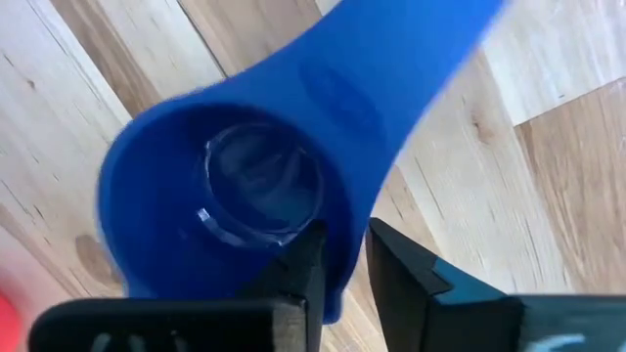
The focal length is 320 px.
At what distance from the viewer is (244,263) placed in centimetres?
12.3

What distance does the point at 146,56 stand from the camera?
0.123 m

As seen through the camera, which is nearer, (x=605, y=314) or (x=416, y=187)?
(x=605, y=314)

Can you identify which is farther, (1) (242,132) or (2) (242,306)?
(1) (242,132)

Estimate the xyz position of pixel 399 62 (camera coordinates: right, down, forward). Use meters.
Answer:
(0.028, -0.039, 0.108)

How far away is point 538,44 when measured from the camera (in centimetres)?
10.7

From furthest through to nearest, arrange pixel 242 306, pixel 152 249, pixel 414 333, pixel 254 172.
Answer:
pixel 254 172 → pixel 152 249 → pixel 414 333 → pixel 242 306

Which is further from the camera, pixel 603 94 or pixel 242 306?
pixel 603 94

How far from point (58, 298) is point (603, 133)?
0.266 meters

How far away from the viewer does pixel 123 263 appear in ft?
0.315

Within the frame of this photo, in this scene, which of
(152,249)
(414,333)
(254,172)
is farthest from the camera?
(254,172)

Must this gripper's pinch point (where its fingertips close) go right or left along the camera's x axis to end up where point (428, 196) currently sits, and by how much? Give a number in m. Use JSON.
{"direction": "right", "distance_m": 0.034}

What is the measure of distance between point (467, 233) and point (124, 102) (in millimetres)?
153

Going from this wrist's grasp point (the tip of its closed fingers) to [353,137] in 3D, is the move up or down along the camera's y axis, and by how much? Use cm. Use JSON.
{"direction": "up", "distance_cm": 3.2}

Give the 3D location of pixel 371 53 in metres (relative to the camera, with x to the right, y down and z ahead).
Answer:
(0.018, -0.042, 0.107)

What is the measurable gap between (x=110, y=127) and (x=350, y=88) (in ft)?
0.343

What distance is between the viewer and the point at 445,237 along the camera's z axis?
0.441ft

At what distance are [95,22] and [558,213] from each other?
19.7 centimetres

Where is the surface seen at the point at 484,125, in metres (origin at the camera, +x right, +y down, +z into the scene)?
(0.062, -0.019, 0.118)

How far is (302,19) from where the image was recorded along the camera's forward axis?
0.113m

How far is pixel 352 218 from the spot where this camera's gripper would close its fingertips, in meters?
0.005

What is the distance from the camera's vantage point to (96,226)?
153mm

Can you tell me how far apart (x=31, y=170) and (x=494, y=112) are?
0.663ft

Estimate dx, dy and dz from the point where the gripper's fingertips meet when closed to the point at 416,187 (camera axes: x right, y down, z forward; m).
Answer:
(0.029, -0.014, 0.019)

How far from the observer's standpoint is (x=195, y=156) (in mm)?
120

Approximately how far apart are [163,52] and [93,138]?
0.052 metres

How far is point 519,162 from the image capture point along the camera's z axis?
12.1 centimetres
